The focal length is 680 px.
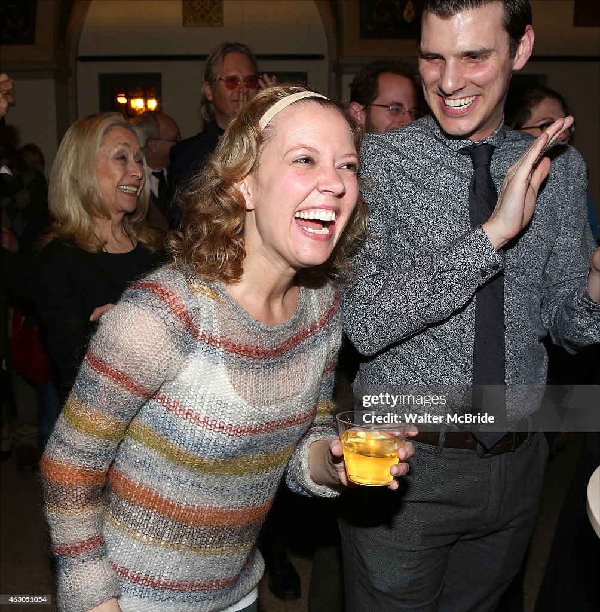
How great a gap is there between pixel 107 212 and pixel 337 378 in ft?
3.94

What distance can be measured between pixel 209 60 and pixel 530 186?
250cm

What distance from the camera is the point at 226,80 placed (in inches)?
137

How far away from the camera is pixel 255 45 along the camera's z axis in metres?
10.1

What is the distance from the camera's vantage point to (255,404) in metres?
1.41

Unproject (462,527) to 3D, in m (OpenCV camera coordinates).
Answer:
(0.40, 0.55, 1.68)

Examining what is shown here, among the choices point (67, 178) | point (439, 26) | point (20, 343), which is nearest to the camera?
point (439, 26)

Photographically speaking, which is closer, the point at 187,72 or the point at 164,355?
the point at 164,355

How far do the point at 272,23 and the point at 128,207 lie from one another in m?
8.04

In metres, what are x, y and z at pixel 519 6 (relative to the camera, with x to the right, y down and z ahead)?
(0.52, -0.71, 1.63)

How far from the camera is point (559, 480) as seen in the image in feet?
13.9

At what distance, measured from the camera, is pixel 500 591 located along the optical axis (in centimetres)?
178

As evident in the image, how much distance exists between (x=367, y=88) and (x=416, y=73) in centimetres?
48

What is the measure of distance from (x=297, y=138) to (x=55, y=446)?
2.56ft

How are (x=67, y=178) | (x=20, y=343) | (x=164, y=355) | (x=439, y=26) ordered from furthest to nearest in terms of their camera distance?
(x=20, y=343)
(x=67, y=178)
(x=439, y=26)
(x=164, y=355)

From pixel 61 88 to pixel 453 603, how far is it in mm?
9603

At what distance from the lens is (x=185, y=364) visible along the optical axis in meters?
1.34

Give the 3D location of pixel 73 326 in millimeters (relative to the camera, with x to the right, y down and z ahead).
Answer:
(-858, 76, 2586)

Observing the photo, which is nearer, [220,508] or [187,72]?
[220,508]

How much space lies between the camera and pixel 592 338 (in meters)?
1.72

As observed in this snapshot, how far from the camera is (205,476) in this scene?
1.40m

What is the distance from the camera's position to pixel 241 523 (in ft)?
4.92

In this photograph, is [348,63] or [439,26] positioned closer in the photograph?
[439,26]
